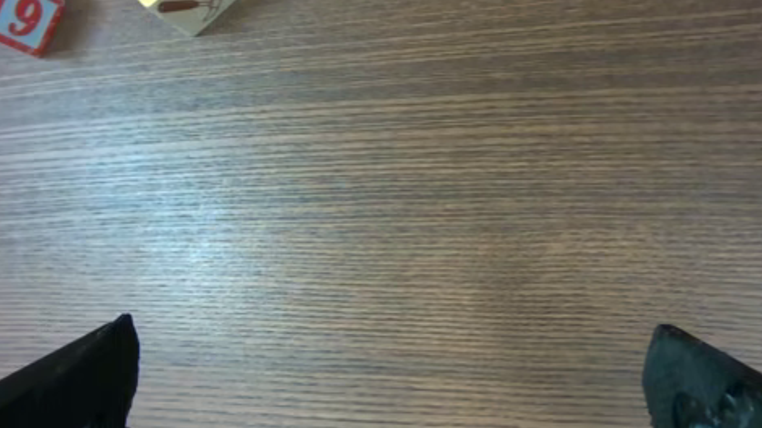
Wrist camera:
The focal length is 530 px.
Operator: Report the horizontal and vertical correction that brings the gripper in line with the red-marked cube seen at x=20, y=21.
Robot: left by 6.3 inches / up by 1.2 inches
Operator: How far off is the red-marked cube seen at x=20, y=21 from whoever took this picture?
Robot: 8.7 inches
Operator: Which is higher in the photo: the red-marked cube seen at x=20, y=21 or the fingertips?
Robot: the red-marked cube seen at x=20, y=21
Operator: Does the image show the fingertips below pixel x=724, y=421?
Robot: no
